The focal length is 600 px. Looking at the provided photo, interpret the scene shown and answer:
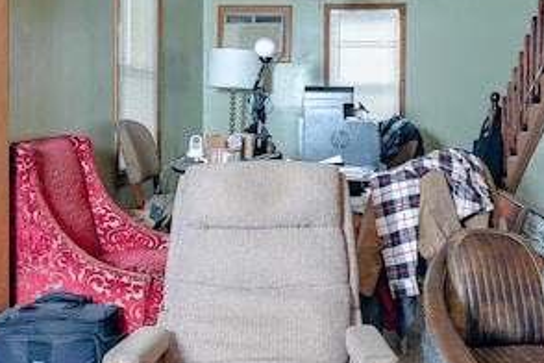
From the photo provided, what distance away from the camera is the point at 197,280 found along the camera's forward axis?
1.92 metres

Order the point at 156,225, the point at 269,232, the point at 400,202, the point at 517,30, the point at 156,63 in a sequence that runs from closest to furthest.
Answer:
the point at 269,232 → the point at 400,202 → the point at 156,225 → the point at 156,63 → the point at 517,30

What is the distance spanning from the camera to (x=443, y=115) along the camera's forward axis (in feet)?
19.1

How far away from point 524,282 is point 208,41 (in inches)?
182

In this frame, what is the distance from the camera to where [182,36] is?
17.4 feet

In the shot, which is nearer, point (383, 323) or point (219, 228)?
point (219, 228)

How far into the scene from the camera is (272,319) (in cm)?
186

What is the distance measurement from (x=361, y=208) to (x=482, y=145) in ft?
6.07

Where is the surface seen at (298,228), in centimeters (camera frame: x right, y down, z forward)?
(9, 15, 193)

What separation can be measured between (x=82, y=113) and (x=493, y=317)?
96.2 inches

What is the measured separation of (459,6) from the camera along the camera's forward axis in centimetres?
569

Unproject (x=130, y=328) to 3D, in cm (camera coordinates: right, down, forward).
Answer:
(-55, 57, 243)

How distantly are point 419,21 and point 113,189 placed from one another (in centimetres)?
353

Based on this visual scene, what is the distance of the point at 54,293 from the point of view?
238 cm

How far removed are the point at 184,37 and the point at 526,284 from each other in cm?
412

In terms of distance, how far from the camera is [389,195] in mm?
2679

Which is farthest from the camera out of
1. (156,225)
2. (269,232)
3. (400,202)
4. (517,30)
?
(517,30)

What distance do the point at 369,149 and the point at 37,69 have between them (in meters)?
2.41

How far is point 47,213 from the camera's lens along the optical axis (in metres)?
2.48

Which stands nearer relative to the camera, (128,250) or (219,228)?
(219,228)

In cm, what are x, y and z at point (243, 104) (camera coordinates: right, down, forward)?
(-29, -79, 605)

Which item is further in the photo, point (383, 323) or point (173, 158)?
point (173, 158)

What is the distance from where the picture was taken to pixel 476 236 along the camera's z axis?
2.02 meters
